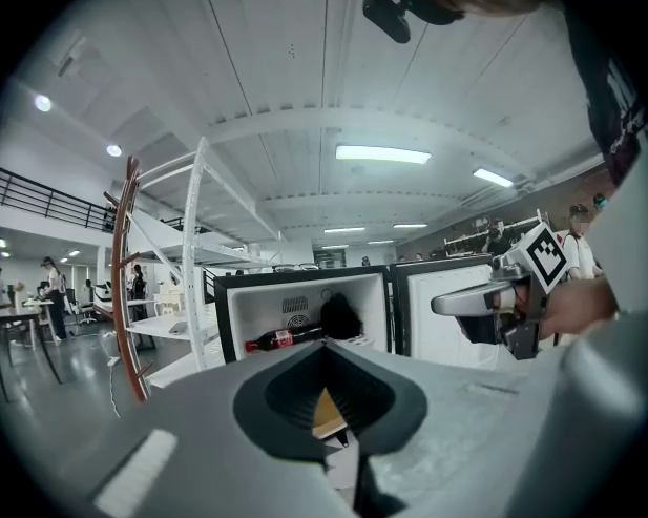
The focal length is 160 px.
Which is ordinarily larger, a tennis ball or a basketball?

A basketball is ordinarily larger than a tennis ball.

From where this photo was taken, how far away is point (x=358, y=126) in cm?

138.3 cm

Estimate depth: point (x=326, y=162). Use cm.

219.2 cm

What's the z-distance of point (x=228, y=297) from the camera in cm?

24.3 cm

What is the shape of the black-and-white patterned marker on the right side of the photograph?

Square, tilted like a diamond

How far away does the cola bottle at pixel (x=283, y=337) sit from the point where this was shot in cm?

39.8 cm

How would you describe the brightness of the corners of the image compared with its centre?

Darker than the centre

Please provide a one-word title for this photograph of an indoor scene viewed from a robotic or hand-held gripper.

Workshop

